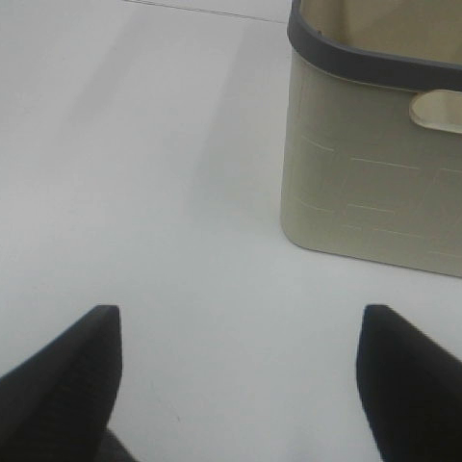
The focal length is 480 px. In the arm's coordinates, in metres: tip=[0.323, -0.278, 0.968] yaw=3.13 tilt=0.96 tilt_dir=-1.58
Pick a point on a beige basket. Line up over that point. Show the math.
Beige basket: pixel (393, 183)
Where the gripper would land: below the image
Error right in the image: about 0.105 m
Error up in the image: about 0.153 m
Image right, in the arm's axes = (cos(yaw), sin(yaw)) = (cos(3.13), sin(3.13)) = (-1.000, 0.012)
Image up, in the arm's axes = (-sin(yaw), cos(yaw)) = (-0.012, -1.000)
Move = error right * image right + error up * image up = 0.105 * (-1.000, 0.012) + 0.153 * (-0.012, -1.000) = (-0.107, -0.152) m
New position = tip + move = (0.323, -0.278) + (-0.107, -0.152) = (0.216, -0.430) m
Distance to move = sqrt((-0.107)^2 + (-0.152)^2) = 0.186 m
Already lined up (within 0.02 m)? 0.186 >= 0.02, so no
